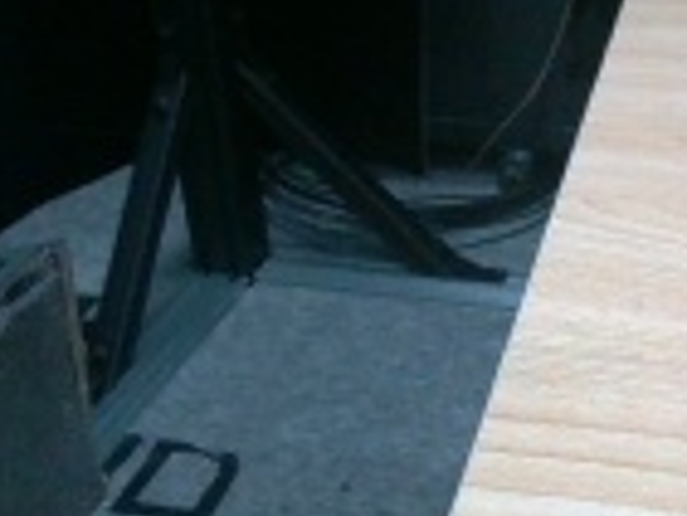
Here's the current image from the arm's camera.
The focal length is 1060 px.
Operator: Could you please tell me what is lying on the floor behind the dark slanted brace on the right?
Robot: A coil of dark cables
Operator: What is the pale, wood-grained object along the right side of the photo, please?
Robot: A wooden board or tabletop
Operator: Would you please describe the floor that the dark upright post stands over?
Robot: It is a grey floor with a speckled, carpet-like look and some dark markings.
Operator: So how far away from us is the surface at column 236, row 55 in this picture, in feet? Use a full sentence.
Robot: The distance between the lens and the surface at column 236, row 55 is 4.6 feet.
